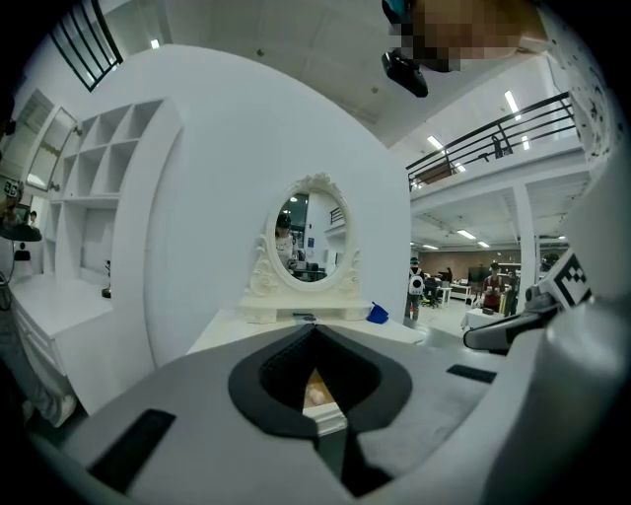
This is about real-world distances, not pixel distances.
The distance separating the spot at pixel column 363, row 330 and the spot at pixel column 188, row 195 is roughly 119.0 cm.
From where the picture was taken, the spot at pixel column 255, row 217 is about 78.3 cm away.
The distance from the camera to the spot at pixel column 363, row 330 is 68.2 cm.
